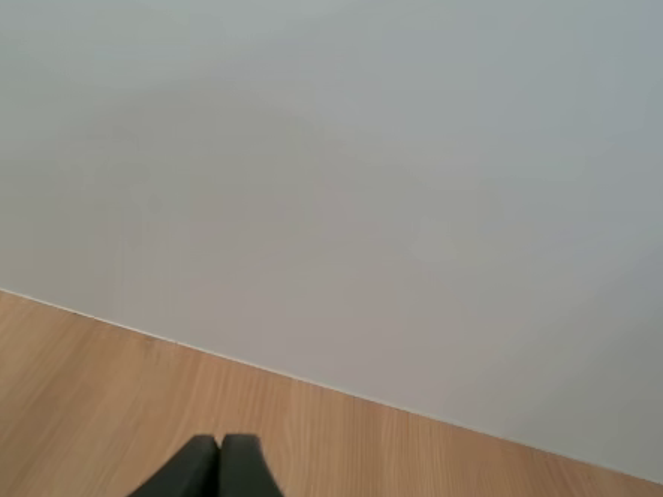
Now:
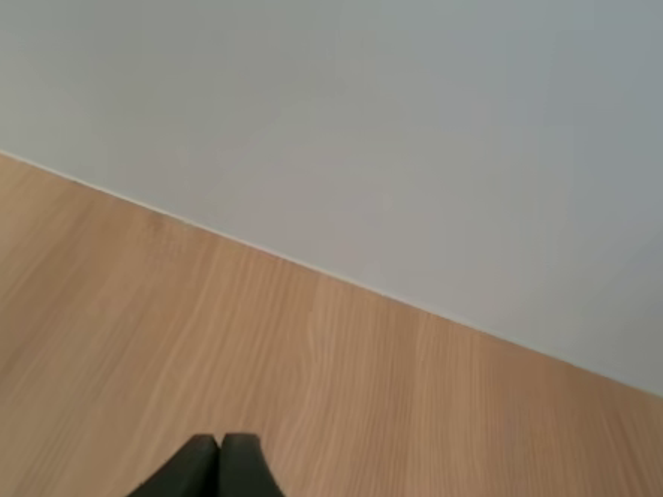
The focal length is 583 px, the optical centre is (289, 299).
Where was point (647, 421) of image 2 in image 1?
[595, 490]
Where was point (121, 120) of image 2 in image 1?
[117, 260]
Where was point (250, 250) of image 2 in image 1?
[230, 363]
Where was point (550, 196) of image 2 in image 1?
[474, 298]
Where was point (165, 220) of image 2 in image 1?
[154, 342]
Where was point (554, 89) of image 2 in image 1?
[462, 214]
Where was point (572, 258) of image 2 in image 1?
[502, 348]
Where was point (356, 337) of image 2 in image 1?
[328, 432]
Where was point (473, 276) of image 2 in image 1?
[424, 371]
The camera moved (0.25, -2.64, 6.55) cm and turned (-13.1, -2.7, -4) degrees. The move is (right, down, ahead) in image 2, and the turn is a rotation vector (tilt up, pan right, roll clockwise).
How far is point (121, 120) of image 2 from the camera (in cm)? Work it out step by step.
In image 1: (117, 260)
Lens distortion: small
Without the rotation = (117, 260) rotated by (13.1, 2.7, 4) degrees = (148, 111)
Shift in x = 148 - 121 = 27 px
Pixels from centre = 148 - 289 = -141 px
Depth = (focal length × move right - pixels from centre × move ahead) / shift = (583 × 0.25 - (-141) × 6.55) / 27 = (145.75 - (-923.55)) / 27 = 1069.3 / 27 = 39.6 cm
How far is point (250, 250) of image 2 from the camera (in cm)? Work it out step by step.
In image 1: (230, 363)
Lens distortion: small
Without the rotation = (230, 363) rotated by (13.1, 2.7, 4) degrees = (258, 226)
Shift in y = 226 - 250 = -24 px
Pixels from centre = 226 - 299 = -73 px
Depth = (focal length × move down - pixels from centre × move ahead) / shift = (583 × (-2.64) - (-73) × 6.55) / (-24) = (-1539.12 - (-478.15)) / (-24) = -1060.97 / (-24) = 44.2 cm
